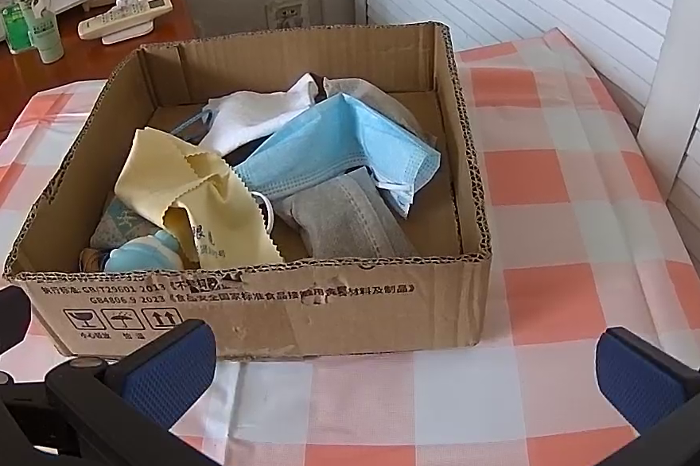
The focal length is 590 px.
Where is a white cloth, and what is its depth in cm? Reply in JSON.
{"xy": [244, 118], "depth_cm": 39.5}
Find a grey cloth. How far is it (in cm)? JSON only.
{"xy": [341, 215], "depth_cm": 34.4}
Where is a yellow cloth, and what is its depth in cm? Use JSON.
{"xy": [178, 186], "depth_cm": 35.4}
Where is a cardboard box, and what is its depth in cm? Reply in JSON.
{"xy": [297, 308], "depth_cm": 28.0}
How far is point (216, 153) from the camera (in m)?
0.381
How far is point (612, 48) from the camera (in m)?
0.526
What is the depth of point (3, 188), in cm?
41.7
